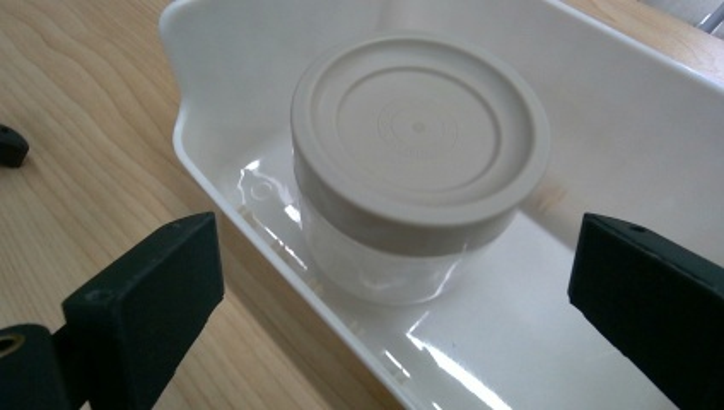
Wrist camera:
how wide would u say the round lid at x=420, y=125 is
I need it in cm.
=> It measures about 7.9 cm.
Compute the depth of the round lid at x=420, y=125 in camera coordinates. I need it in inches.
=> The depth is 4.8 in.
